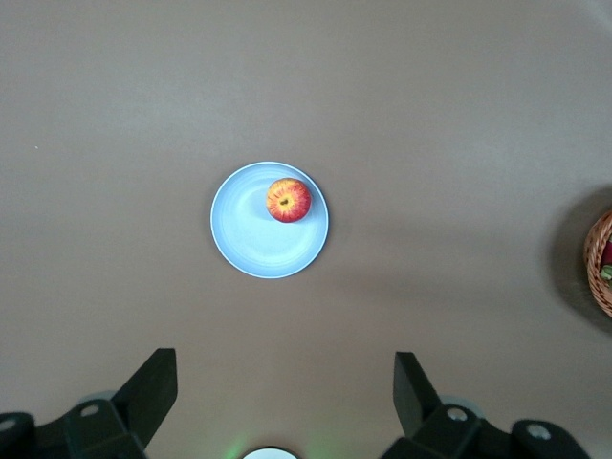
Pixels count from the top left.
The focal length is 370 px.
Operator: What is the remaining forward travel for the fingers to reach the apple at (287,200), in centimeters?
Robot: Estimated 42.9 cm.
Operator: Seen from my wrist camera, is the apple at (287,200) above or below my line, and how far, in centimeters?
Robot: Should be 7.7 cm up.
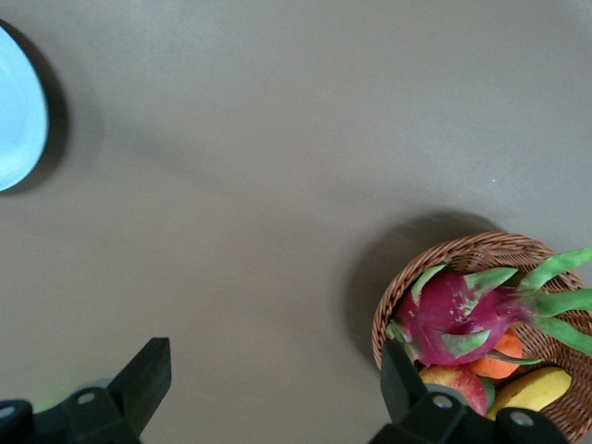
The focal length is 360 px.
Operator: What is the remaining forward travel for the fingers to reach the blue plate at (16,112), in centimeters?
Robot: Estimated 24.1 cm.
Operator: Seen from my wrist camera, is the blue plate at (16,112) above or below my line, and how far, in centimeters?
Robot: Should be 16.6 cm up.
